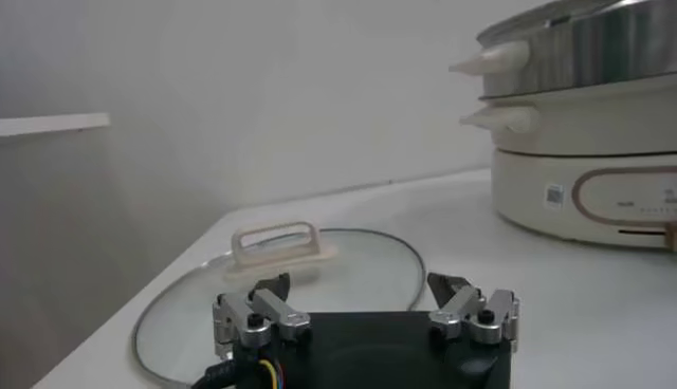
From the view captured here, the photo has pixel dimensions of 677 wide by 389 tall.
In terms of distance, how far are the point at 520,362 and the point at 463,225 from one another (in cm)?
23.5

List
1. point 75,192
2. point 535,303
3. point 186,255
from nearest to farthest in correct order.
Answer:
point 535,303 < point 186,255 < point 75,192

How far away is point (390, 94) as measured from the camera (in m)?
0.661

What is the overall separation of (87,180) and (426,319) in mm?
769

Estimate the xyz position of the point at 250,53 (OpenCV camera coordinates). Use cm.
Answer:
(-16.2, -26.8, 63.5)

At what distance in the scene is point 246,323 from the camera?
156 millimetres

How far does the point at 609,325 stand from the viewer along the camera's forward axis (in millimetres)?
228

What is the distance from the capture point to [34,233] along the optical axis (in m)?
0.722

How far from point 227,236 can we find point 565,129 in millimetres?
473

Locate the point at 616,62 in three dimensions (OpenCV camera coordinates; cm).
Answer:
(21.7, -10.7, 27.0)

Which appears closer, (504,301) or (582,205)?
(504,301)

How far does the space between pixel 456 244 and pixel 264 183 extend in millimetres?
431

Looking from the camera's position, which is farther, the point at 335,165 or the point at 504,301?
the point at 335,165

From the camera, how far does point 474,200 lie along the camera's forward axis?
52.1cm

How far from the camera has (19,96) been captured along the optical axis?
64.7 centimetres

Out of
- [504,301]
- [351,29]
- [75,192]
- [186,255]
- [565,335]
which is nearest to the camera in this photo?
[504,301]

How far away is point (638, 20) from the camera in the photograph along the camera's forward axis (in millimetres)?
257

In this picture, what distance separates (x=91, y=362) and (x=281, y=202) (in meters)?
0.456

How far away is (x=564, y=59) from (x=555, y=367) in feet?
0.804

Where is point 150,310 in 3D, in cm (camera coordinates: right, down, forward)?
(-19.3, 11.3, 35.6)

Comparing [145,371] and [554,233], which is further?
[554,233]

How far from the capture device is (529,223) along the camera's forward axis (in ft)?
1.220

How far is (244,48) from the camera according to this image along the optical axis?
0.633 meters
